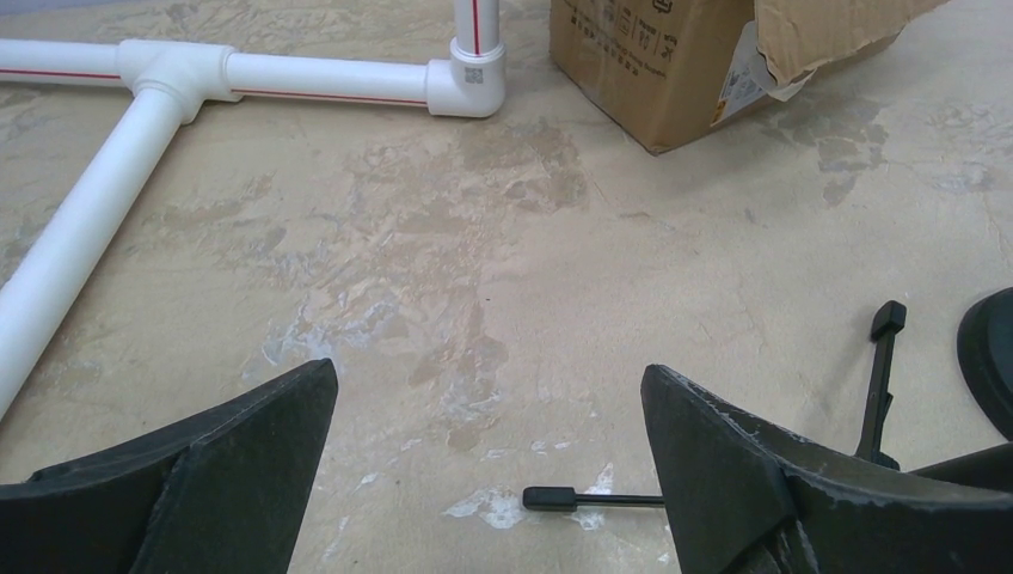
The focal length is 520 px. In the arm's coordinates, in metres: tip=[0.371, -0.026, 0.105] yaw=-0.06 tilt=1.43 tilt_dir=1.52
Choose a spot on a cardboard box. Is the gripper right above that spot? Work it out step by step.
Cardboard box: pixel (680, 65)
Spot straight below the gripper: (494, 464)
Error right in the picture ≈ 0.096 m
Error up in the picture ≈ 0.191 m
Picture right, in the arm's axes = (cos(yaw), sin(yaw)) = (cos(-0.06), sin(-0.06)) = (0.998, -0.060)
Picture up, in the arm's axes = (-sin(yaw), cos(yaw)) = (0.060, 0.998)
Move = error right * picture right + error up * picture up = 0.096 * (0.998, -0.060) + 0.191 * (0.060, 0.998) = (0.107, 0.185) m
Target = tip + move = (0.371, -0.026) + (0.107, 0.185) = (0.478, 0.159) m
Distance to move = sqrt(0.107^2 + 0.185^2) = 0.214 m
Lined up (within 0.02 m)? 0.214 >= 0.02, so no
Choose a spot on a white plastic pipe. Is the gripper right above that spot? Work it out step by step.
White plastic pipe: pixel (40, 292)
Spot straight below the gripper: (494, 464)
Error right in the picture ≈ -0.212 m
Error up in the picture ≈ 0.066 m
Picture right, in the arm's axes = (cos(yaw), sin(yaw)) = (cos(-0.06), sin(-0.06)) = (0.998, -0.060)
Picture up, in the arm's axes = (-sin(yaw), cos(yaw)) = (0.060, 0.998)
Move = error right * picture right + error up * picture up = -0.212 * (0.998, -0.060) + 0.066 * (0.060, 0.998) = (-0.208, 0.079) m
Target = tip + move = (0.371, -0.026) + (-0.208, 0.079) = (0.163, 0.053) m
Distance to move = sqrt((-0.208)^2 + 0.079^2) = 0.222 m
Lined up (within 0.02 m)? 0.222 >= 0.02, so no
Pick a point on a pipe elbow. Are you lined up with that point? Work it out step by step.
Pipe elbow: pixel (466, 78)
Spot straight below the gripper: (494, 464)
Error right in the picture ≈ -0.022 m
Error up in the picture ≈ 0.213 m
Picture right, in the arm's axes = (cos(yaw), sin(yaw)) = (cos(-0.06), sin(-0.06)) = (0.998, -0.060)
Picture up, in the arm's axes = (-sin(yaw), cos(yaw)) = (0.060, 0.998)
Move = error right * picture right + error up * picture up = -0.022 * (0.998, -0.060) + 0.213 * (0.060, 0.998) = (-0.009, 0.214) m
Target = tip + move = (0.371, -0.026) + (-0.009, 0.214) = (0.362, 0.188) m
Distance to move = sqrt((-0.009)^2 + 0.214^2) = 0.214 m
Lined up (within 0.02 m)? 0.214 >= 0.02, so no
